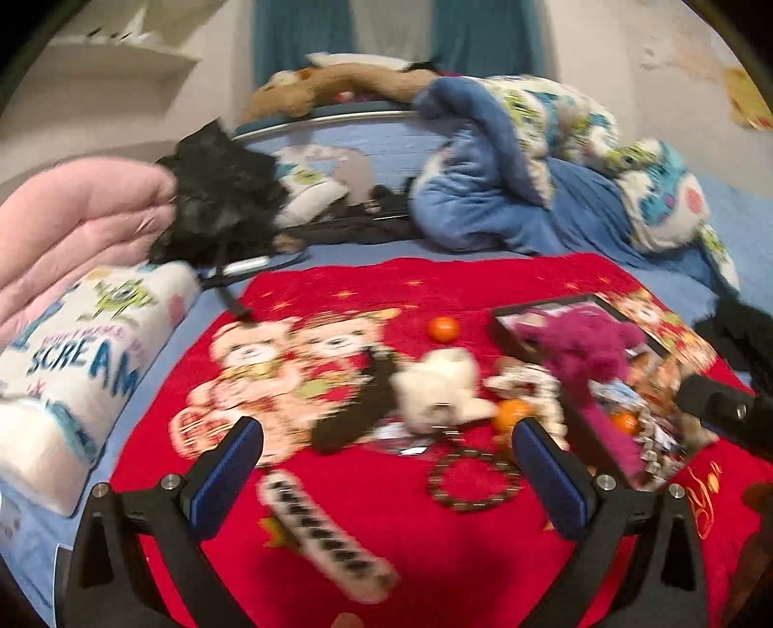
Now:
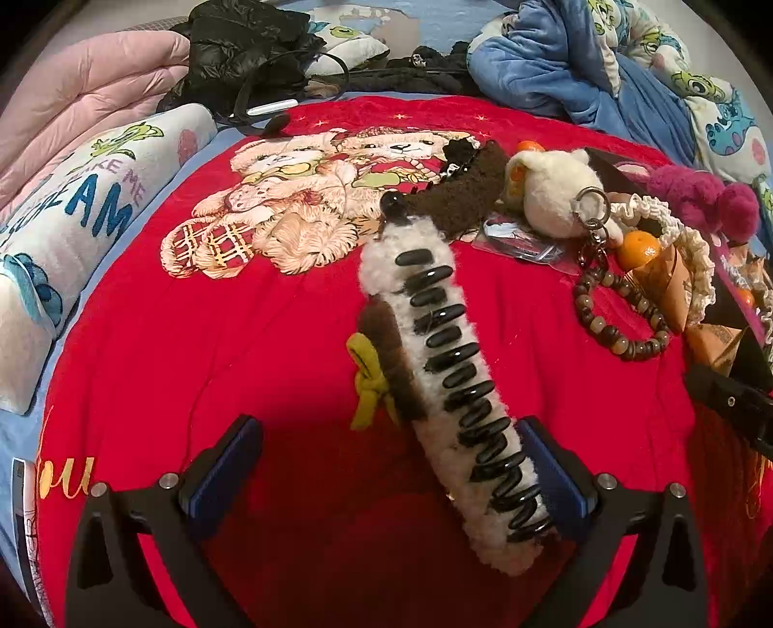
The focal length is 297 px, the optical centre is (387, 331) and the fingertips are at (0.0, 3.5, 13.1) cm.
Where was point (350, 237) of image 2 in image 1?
[291, 445]
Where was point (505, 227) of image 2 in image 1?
[392, 427]
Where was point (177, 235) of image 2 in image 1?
[181, 421]
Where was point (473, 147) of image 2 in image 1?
[378, 359]
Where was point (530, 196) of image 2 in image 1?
[400, 411]
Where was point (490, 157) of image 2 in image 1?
[389, 368]
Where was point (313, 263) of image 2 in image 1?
[270, 462]
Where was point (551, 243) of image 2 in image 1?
[423, 437]
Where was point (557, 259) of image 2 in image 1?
[423, 450]
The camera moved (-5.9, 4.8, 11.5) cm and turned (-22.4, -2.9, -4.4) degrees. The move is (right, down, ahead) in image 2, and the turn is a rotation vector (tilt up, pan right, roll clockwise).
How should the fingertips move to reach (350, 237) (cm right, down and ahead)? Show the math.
Same point in image 1: (291, 445)
Lens distortion: too large to triangulate
Depth by eye: about 16.4 cm
Right of the camera: about -2.1 cm
Down from the camera: about -5.4 cm
Offset = (right, down, depth) - fingertips = (-2.1, -5.4, 16.4) - (0.0, 3.5, 13.1) = (-2.1, -8.9, 3.3) cm
Between the fingers? no
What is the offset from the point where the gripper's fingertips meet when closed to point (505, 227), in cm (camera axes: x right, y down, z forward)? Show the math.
Same point in image 1: (392, 427)
Lens distortion: too large to triangulate
Depth by eye: about 16.8 cm
Right of the camera: about 7.5 cm
Down from the camera: about -6.6 cm
Offset = (right, down, depth) - fingertips = (7.5, -6.6, 16.8) - (0.0, 3.5, 13.1) = (7.5, -10.1, 3.7) cm
Between the fingers? no
